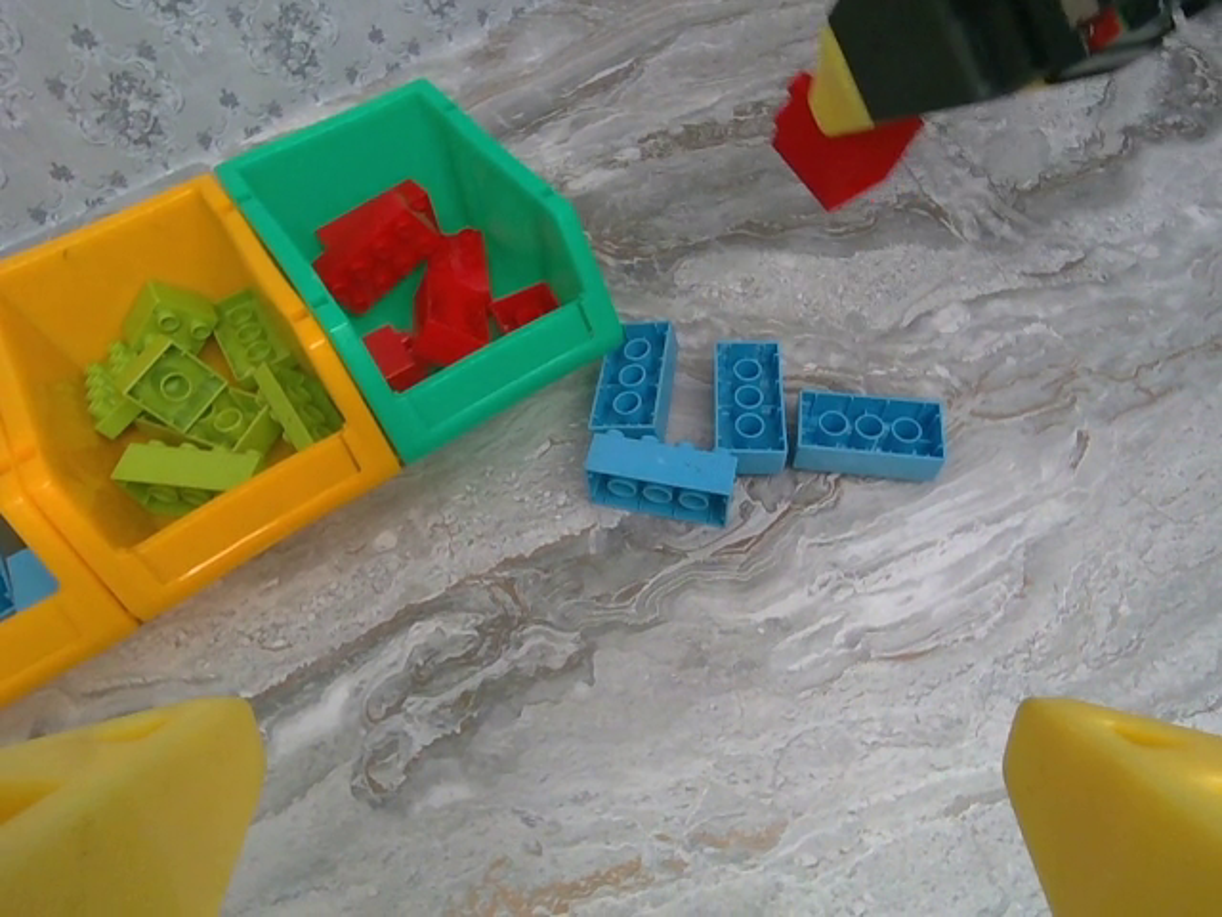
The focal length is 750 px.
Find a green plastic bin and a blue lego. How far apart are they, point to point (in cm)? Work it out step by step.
Green plastic bin: pixel (316, 172), depth ≈ 38.9 cm
Blue lego: pixel (680, 482), depth ≈ 31.4 cm
Difference across the image ≈ 24.4 cm
Depth difference = 38.9 − 31.4 = 7.5 cm
Straight-line distance = √(difference across the image² + depth difference²) = √(24.4² + 7.5²) = 25.5 cm
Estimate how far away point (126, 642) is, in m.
0.323
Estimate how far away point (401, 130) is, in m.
0.401
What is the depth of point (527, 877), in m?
0.268
